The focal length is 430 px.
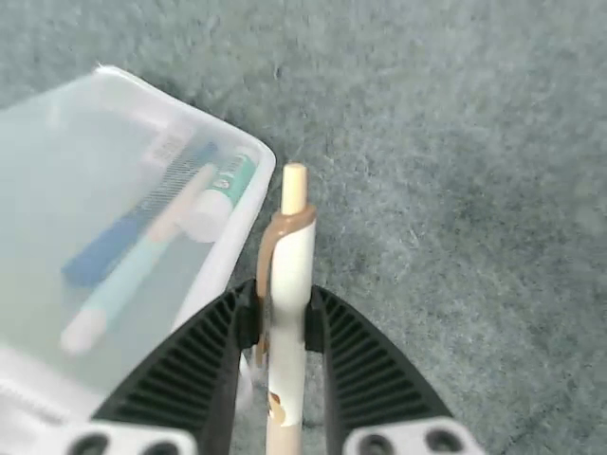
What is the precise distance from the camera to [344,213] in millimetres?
299

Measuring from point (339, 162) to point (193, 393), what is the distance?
0.780 feet

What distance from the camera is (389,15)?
0.325m

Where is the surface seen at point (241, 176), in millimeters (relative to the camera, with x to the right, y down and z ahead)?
(-47, -33, 277)

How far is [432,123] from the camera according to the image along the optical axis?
0.310 meters

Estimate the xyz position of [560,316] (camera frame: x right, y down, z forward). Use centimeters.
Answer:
(16.1, 5.8, 28.1)

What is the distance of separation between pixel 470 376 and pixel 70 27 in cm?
38.9

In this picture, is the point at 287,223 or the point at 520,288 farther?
the point at 520,288

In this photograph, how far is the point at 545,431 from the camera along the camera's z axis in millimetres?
270

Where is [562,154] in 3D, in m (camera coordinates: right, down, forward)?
(0.176, -0.052, 0.303)

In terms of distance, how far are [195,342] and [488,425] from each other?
0.242 m

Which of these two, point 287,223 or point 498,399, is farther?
point 498,399

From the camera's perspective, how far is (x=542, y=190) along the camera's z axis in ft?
0.980

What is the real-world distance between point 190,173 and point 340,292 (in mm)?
124

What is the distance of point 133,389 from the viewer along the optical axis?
0.279ft

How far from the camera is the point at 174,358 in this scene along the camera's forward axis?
0.311ft

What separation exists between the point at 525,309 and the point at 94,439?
0.899 ft

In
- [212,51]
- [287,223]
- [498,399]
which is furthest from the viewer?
[212,51]

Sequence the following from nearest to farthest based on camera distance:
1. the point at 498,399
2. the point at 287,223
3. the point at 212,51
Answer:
the point at 287,223 < the point at 498,399 < the point at 212,51

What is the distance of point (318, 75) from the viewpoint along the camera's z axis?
12.56 inches

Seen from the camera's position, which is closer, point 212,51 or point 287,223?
point 287,223

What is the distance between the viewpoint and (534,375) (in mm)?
275
